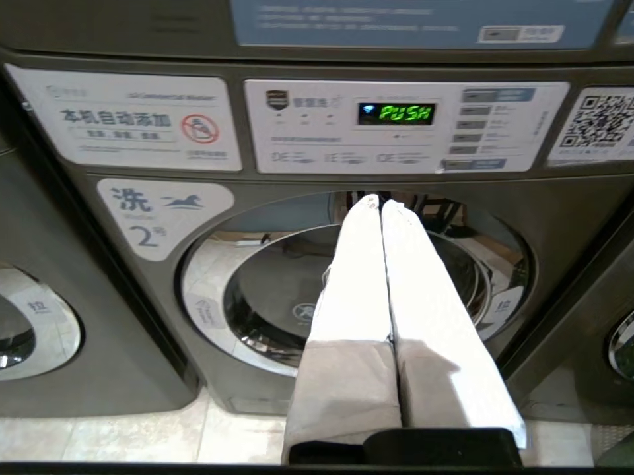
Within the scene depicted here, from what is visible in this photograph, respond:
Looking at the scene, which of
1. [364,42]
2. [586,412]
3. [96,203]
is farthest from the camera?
[586,412]

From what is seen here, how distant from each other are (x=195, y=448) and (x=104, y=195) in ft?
2.58

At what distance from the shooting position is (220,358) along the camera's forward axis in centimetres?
80.1

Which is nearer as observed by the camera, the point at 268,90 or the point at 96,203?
the point at 268,90

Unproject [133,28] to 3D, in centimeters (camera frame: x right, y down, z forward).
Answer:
(-13.6, -15.6, 33.1)

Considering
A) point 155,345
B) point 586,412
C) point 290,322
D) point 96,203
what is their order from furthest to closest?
point 586,412 > point 155,345 > point 290,322 > point 96,203

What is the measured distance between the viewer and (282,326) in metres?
0.76

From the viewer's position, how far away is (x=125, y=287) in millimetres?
720

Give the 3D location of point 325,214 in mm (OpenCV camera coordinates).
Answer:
(11, -27, 498)

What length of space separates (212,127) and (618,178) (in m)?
0.43

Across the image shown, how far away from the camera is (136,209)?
1.622ft

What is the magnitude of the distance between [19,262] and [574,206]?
2.346 feet

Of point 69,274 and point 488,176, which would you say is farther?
point 69,274

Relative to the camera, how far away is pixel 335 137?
40.0 centimetres

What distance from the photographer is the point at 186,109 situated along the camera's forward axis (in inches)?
15.16

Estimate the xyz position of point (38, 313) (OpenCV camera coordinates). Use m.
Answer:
(-0.433, 0.118, 0.697)

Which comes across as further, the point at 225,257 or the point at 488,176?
the point at 225,257

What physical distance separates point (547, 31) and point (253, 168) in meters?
0.28

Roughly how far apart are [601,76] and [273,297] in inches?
19.81

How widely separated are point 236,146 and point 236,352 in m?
0.45

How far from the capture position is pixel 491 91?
361 mm

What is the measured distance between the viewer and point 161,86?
369 millimetres

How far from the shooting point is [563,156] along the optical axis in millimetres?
427
